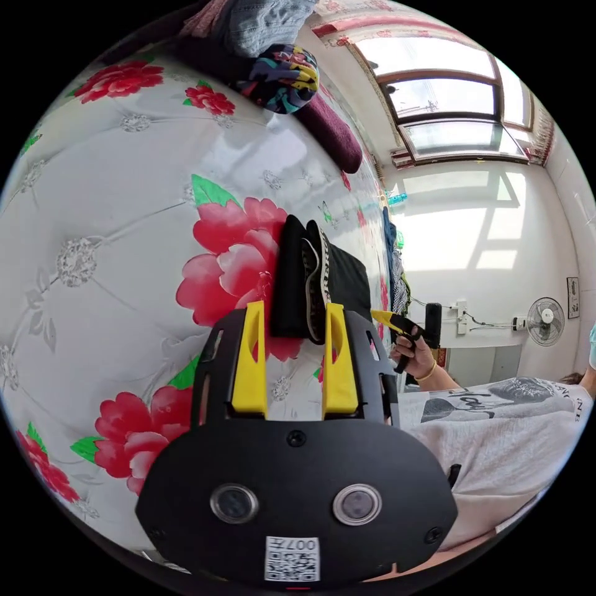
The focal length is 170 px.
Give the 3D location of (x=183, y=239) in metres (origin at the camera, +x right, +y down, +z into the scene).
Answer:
(-0.103, -0.055, 0.129)

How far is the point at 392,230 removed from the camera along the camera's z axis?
1.316 m

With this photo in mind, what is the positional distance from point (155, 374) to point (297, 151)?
43.3 centimetres

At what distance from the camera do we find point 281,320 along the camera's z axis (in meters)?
0.202

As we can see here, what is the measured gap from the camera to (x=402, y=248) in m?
1.780

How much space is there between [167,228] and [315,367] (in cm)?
27.4

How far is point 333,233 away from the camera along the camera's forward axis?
1.232 ft

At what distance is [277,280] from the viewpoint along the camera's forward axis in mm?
218

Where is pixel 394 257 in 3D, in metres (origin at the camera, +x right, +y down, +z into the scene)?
(0.745, -0.350, 1.232)

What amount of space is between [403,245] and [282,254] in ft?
6.709

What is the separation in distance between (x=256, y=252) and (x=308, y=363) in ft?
0.592

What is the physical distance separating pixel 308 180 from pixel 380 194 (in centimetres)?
148.7

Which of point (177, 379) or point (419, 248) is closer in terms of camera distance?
point (177, 379)

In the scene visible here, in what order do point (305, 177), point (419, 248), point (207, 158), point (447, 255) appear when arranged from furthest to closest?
point (419, 248), point (447, 255), point (305, 177), point (207, 158)

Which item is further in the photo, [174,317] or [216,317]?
[216,317]

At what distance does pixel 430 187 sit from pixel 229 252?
2402 millimetres

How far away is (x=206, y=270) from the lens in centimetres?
14.7

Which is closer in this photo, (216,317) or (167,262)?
(167,262)

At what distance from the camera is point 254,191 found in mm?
197

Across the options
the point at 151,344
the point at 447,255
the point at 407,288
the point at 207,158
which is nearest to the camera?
the point at 151,344

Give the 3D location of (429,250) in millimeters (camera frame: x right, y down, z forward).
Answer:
(1441, -575, 1567)

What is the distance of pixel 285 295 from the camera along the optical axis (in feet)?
0.687

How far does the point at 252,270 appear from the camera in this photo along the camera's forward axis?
0.191 metres
